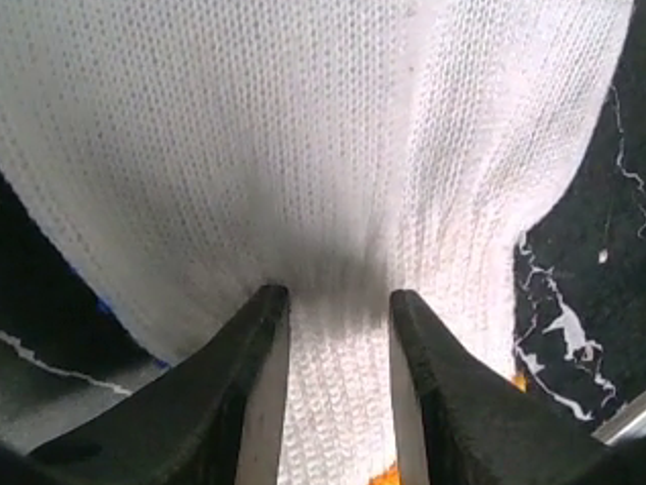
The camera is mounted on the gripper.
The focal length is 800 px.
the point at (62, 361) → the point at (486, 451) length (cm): 9.0
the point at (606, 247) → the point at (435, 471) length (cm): 12.7
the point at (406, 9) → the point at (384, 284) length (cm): 5.1
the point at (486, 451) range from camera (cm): 7.4
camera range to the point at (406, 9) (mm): 130
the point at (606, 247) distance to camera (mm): 191
